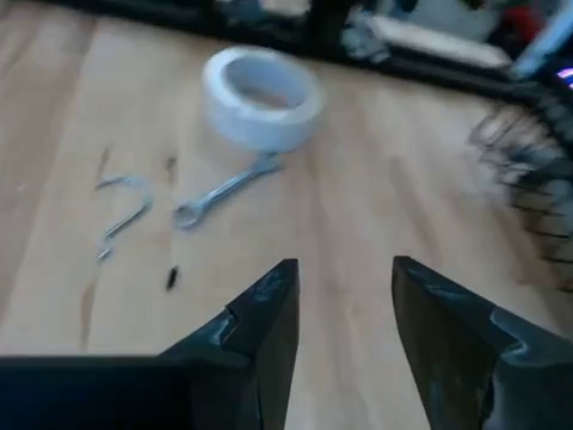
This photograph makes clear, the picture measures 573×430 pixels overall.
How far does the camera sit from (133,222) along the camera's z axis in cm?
28.4

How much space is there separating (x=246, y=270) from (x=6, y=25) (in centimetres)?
32.9

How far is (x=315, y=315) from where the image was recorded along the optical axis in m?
0.281

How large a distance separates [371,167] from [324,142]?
0.186 ft

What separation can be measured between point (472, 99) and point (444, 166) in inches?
7.85

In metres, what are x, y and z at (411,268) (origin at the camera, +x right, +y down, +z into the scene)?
(0.031, 0.013, 0.094)

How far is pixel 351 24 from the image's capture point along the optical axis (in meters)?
0.513

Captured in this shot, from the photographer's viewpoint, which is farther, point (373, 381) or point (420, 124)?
point (420, 124)

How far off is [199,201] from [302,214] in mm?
87

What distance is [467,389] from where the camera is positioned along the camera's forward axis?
64mm

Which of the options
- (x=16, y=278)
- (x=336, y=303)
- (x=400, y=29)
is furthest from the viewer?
(x=400, y=29)

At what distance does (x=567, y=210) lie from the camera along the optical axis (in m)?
0.371

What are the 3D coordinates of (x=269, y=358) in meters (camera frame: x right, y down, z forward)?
(-0.003, 0.026, 0.070)

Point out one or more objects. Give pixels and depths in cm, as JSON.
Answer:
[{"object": "loose hook", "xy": [146, 208], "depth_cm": 29.4}]

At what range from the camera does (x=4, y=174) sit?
0.910 ft

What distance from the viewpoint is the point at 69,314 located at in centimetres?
23.5

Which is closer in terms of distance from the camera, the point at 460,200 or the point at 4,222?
the point at 4,222

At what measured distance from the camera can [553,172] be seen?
411 mm
